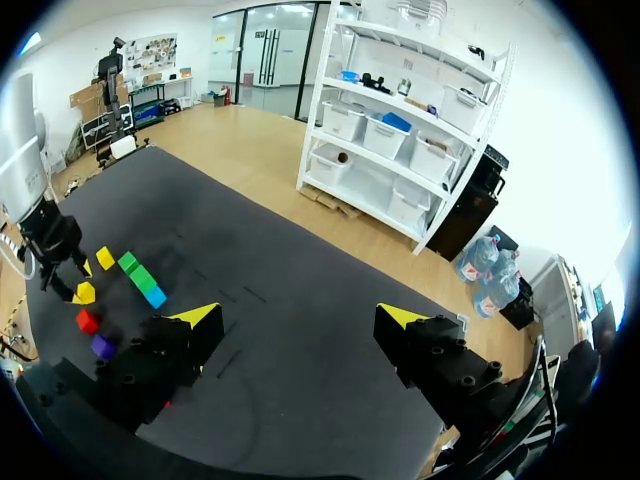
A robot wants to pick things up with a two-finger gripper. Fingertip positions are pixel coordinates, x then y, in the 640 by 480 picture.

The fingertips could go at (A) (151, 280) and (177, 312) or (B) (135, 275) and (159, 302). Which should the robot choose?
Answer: B

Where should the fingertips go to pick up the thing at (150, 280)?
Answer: [[138, 298], [159, 277]]

